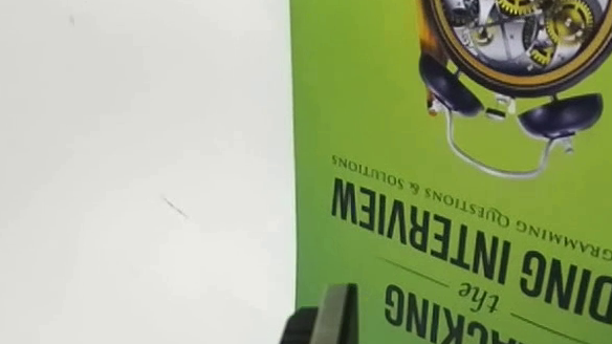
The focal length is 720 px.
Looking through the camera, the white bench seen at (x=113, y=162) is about 44.2 cm away.
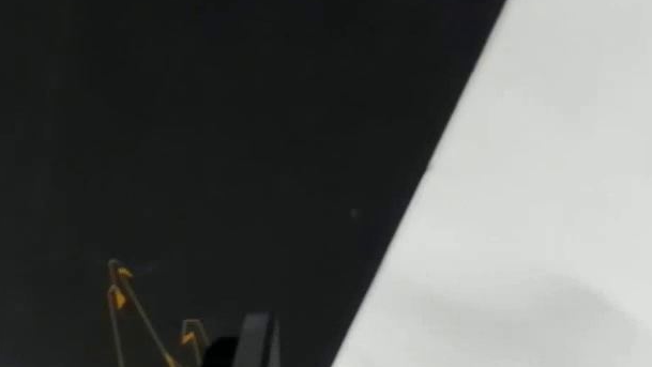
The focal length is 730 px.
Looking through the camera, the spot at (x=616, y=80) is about 16.6 cm away.
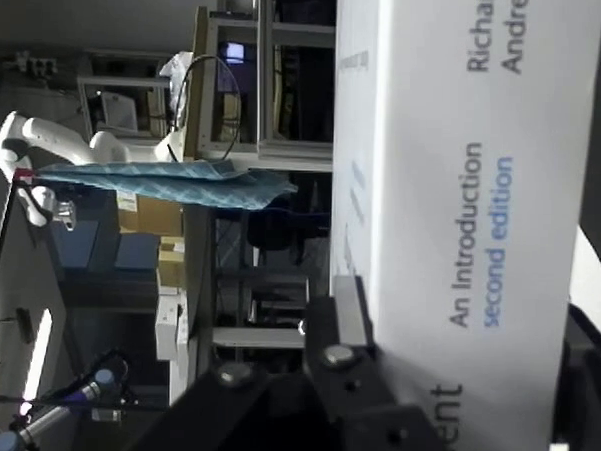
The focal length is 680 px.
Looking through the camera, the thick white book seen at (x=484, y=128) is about 11.8 cm away.
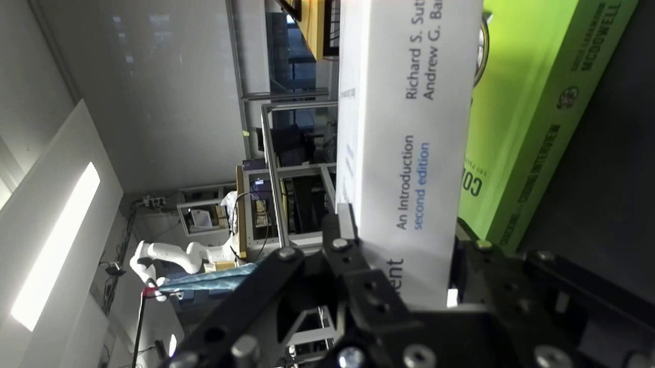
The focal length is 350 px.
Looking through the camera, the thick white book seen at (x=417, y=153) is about 12.0 cm away.
